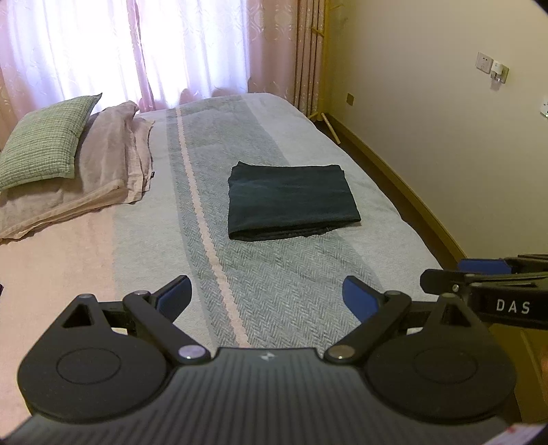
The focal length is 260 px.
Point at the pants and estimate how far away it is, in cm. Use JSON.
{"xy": [291, 202], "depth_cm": 65.4}
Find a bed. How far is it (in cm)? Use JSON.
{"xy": [274, 291], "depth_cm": 53.5}
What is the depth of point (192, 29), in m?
1.170
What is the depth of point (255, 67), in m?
1.605
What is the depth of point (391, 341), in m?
0.063
